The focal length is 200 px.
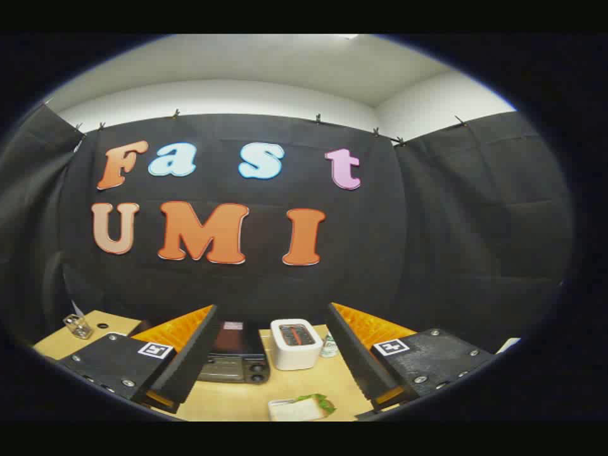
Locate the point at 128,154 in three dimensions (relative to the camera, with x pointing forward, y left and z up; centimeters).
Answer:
(57.7, 74.3, 38.1)

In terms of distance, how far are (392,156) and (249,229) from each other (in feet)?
2.83

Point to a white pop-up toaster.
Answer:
[296, 343]

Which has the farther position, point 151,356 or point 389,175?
point 389,175

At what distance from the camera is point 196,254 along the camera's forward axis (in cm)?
64.3

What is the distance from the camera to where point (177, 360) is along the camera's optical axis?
2.26 inches

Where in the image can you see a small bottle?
(330, 346)

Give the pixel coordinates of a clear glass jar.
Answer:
(78, 326)

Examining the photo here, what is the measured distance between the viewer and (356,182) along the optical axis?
0.87m

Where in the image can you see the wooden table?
(236, 399)

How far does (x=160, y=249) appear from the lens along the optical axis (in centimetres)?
60.4

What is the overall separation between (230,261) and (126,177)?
0.61m

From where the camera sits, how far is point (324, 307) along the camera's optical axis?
0.77 m

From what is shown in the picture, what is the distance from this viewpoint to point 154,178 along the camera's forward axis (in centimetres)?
61.3

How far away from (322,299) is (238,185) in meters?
0.60

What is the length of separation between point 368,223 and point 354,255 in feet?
0.57

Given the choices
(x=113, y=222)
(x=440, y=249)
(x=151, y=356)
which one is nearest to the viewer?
(x=151, y=356)

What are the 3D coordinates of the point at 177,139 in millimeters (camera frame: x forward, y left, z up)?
(653, 513, 439)

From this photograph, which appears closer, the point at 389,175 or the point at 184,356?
the point at 184,356

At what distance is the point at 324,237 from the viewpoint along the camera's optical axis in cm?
79.5

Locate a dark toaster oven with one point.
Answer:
(236, 358)

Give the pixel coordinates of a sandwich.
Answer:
(301, 407)

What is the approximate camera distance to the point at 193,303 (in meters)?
0.62
